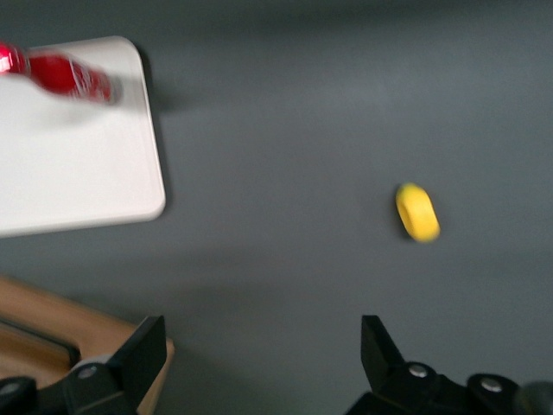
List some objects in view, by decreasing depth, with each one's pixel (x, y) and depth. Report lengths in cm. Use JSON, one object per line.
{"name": "white tray", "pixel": [66, 163], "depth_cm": 52.6}
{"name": "brown wooden box", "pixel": [94, 333], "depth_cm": 49.5}
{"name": "red bottle", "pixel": [58, 73], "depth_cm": 39.3}

